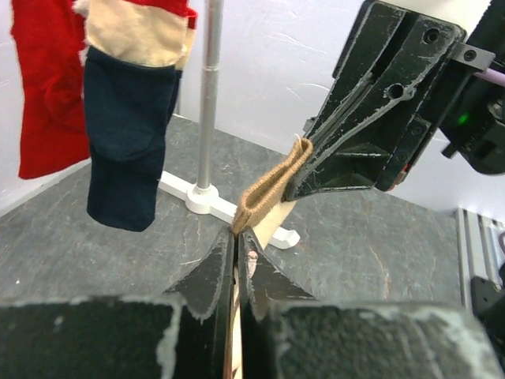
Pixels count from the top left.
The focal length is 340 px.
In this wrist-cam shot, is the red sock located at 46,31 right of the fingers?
no
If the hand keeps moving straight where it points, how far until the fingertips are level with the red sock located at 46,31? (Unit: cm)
24.1 centimeters
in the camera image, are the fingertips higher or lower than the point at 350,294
higher
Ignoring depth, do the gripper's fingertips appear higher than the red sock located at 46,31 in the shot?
no
